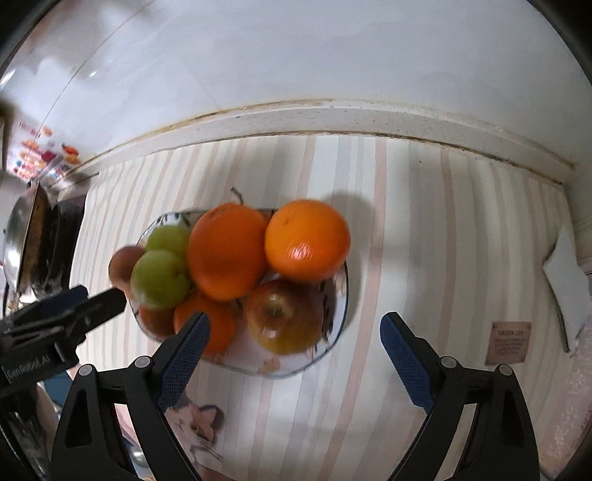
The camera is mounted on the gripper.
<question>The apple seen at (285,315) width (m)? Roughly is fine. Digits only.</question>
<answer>0.06</answer>
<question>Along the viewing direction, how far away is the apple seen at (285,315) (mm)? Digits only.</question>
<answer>155</answer>
